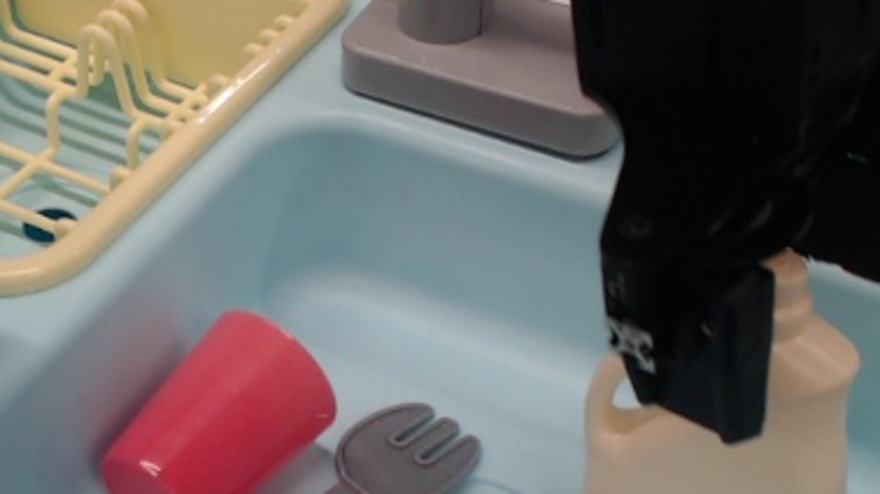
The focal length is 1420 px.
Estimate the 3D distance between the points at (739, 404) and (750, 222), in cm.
3.4
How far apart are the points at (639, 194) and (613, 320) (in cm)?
2.3
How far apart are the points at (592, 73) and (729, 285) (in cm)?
5.0
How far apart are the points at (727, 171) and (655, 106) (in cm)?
2.3
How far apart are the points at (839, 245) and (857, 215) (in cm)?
1.1
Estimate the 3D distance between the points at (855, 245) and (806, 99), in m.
0.078
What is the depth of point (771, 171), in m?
0.246
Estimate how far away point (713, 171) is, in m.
0.248
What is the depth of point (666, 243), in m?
0.239
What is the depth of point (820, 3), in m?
0.231
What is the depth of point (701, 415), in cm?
28.9
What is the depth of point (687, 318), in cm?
25.5
